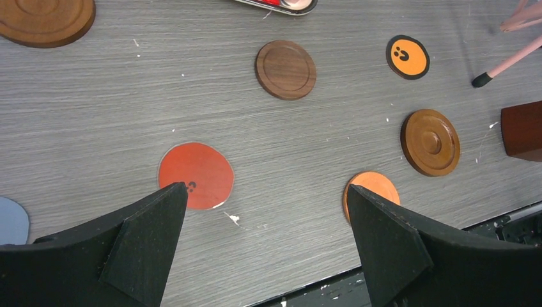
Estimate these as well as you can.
I want to know how far the orange disc at (194, 165) is from the blue-grey coaster at (14, 215). I need it in mm. Just the number. Answer: 176
Would the brown wooden coaster at (285, 64) go between two walls 160 mm apart? Answer yes or no. Answer: yes
Camera-to-blue-grey coaster at (14, 215) range? I need it in mm. Just the number. Answer: 265
which of the brown wooden coaster at (285, 64) and the orange disc at (194, 165) does the camera see from farther away Answer: brown wooden coaster
